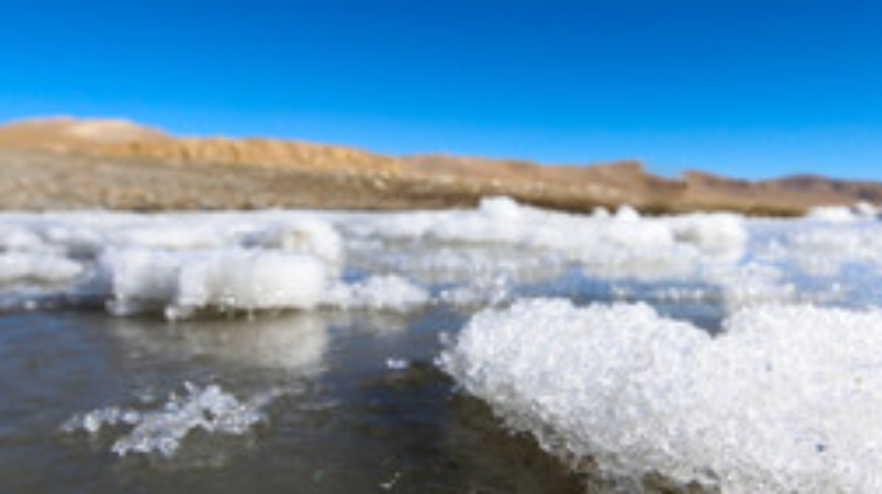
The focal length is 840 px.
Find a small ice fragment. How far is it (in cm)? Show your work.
Location: (173, 422)
Endpoints: (64, 429), (264, 415)
Apparent size = sqrt((264 - 64)**2 + (429 - 415)**2) = 200 px
Real size ~ 8.4 cm
Distance from the camera = focal length * real size / apparent size = 840 * 8.4 / 200 = 35.3 cm
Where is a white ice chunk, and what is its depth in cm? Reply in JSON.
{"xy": [848, 450], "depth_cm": 25.9}
